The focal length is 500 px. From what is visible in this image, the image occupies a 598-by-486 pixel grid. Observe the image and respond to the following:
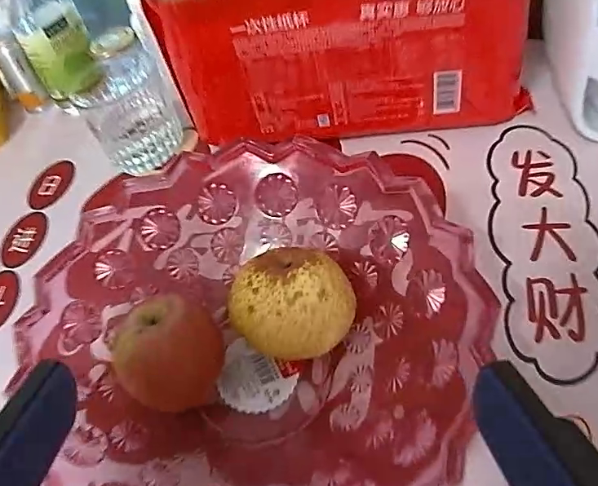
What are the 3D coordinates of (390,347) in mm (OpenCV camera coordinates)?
(54, 61, 284)

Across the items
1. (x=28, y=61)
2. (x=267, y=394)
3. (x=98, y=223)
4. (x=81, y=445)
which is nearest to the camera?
(x=81, y=445)

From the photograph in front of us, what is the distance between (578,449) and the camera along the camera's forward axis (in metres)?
0.076

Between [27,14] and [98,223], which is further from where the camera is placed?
[27,14]

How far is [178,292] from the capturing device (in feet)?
1.108

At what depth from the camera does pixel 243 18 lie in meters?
0.317

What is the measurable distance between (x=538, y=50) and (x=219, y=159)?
351 mm

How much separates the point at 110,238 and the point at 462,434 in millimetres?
252

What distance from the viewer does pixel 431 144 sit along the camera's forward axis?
0.396 m

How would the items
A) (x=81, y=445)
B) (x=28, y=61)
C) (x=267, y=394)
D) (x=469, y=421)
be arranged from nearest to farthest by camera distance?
(x=469, y=421) < (x=81, y=445) < (x=267, y=394) < (x=28, y=61)

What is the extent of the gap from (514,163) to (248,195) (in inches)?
8.37

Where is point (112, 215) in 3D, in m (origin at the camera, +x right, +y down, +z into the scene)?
(-0.127, -0.018, 0.325)

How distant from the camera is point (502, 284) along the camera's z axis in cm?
31.6

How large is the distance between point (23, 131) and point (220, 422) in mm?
446

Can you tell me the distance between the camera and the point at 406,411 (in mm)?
247

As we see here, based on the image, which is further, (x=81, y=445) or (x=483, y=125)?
(x=483, y=125)

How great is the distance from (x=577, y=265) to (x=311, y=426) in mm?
210

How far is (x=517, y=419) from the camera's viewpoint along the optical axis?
0.090m

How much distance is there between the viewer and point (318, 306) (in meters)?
0.266

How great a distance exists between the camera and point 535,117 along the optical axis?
0.395 meters

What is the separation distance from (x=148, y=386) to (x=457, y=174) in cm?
27.1

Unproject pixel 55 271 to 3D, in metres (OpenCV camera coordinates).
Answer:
(-0.159, 0.020, 0.298)

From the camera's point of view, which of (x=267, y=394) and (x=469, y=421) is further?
(x=267, y=394)
